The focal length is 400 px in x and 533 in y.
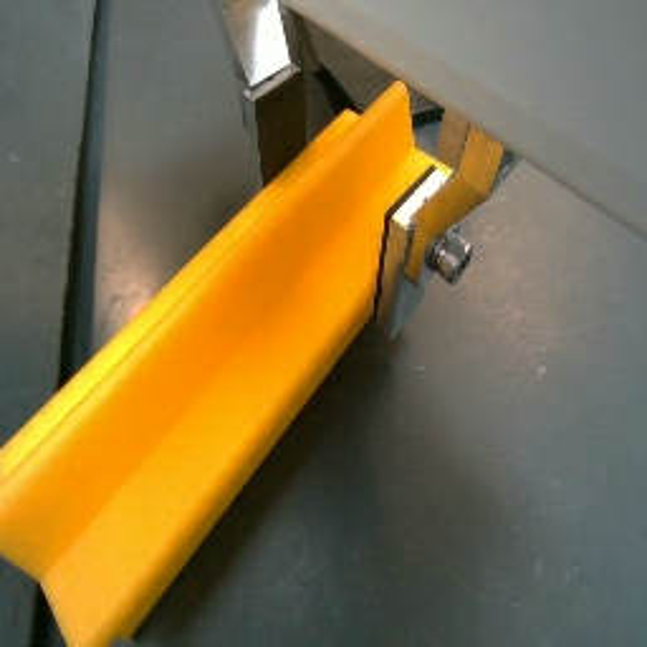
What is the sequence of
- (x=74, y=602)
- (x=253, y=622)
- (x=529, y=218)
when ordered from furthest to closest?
(x=529, y=218)
(x=253, y=622)
(x=74, y=602)

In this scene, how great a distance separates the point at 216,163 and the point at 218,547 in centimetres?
14.6

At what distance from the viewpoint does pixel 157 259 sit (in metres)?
0.18

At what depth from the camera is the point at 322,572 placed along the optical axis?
0.12 m

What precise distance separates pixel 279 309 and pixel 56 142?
0.498 feet

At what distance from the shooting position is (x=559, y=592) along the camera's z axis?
0.373 feet

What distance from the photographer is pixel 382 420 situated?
140 mm

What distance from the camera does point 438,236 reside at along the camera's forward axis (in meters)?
0.10

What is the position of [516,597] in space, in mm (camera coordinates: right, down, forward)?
(58, 60, 114)

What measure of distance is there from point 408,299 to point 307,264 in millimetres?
33

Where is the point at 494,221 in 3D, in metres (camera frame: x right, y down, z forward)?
(0.081, -0.035, 0.179)

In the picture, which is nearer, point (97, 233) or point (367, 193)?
point (367, 193)

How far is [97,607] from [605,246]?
20.7cm

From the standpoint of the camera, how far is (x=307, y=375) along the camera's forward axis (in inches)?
4.64

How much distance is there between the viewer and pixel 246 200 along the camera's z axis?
194mm

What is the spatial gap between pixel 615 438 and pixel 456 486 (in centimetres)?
5.7

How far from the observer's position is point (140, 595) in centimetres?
9.6

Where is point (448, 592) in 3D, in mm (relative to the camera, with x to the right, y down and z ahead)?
(39, 60, 115)

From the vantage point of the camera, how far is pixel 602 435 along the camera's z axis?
0.437 ft

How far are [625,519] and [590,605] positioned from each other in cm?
2.5

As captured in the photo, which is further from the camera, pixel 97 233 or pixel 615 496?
pixel 97 233

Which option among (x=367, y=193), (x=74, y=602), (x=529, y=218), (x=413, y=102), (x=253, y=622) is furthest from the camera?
(x=413, y=102)

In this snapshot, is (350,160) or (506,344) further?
(506,344)
